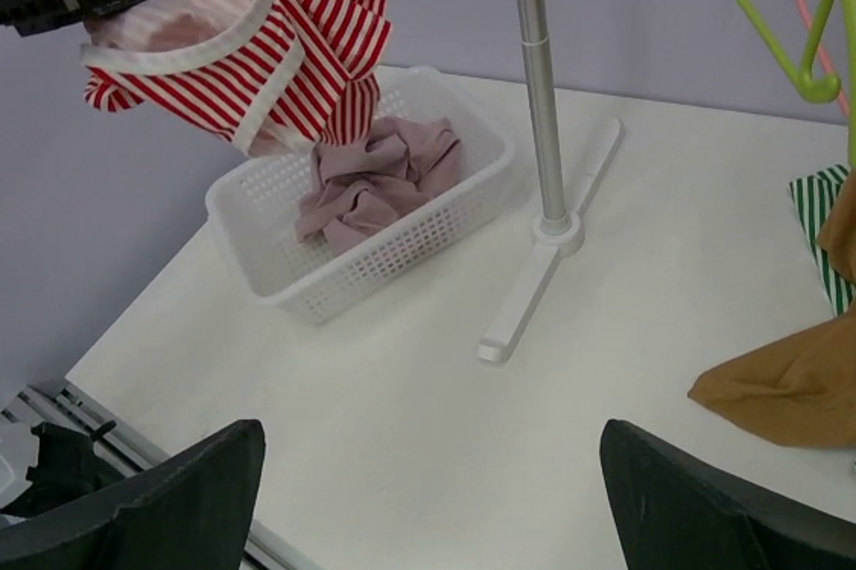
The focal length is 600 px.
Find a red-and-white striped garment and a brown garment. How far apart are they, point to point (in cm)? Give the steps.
Red-and-white striped garment: at (265, 64), depth ≈ 37.3 cm
Brown garment: at (829, 385), depth ≈ 50.2 cm
Difference across the image ≈ 49.0 cm
Depth difference = 50.2 - 37.3 = 12.9 cm
Total distance = √(difference across the image² + depth difference²) = √(49.0² + 12.9²) = 50.7 cm
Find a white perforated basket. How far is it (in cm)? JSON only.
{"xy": [282, 271], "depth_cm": 79.2}
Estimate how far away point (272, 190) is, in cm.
80.3
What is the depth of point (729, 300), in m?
0.594
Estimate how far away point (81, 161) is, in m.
0.785
